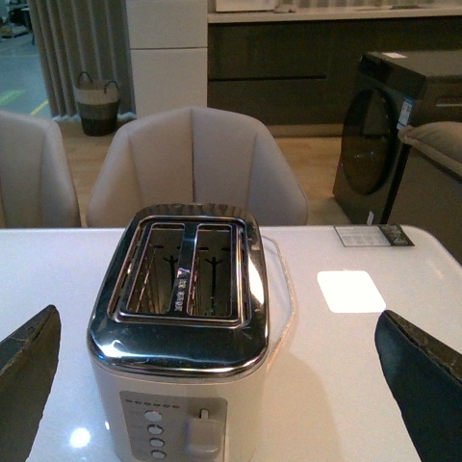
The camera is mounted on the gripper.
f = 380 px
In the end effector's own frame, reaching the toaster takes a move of 1.4 cm to the left, 14.8 cm down and 15.3 cm forward.
